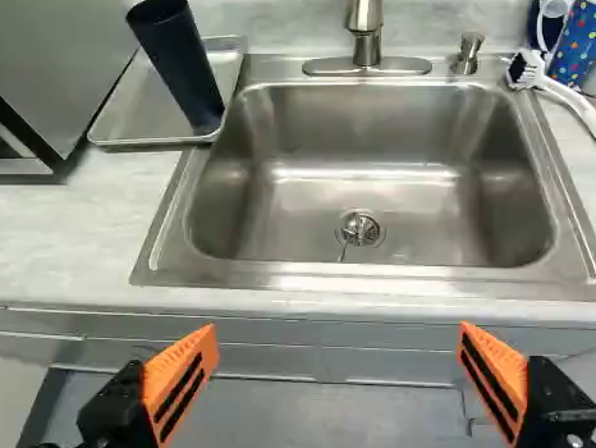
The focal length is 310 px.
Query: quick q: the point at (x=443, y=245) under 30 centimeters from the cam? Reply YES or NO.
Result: NO.
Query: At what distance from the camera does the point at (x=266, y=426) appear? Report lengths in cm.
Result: 102.2 centimeters.
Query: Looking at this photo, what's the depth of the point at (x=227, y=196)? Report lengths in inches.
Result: 24.1 inches.
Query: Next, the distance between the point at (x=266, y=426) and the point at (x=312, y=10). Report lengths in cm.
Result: 120.6 centimeters.
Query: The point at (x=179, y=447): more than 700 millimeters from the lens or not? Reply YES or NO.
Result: YES.
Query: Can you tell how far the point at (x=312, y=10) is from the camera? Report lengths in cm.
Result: 66.6 centimeters.
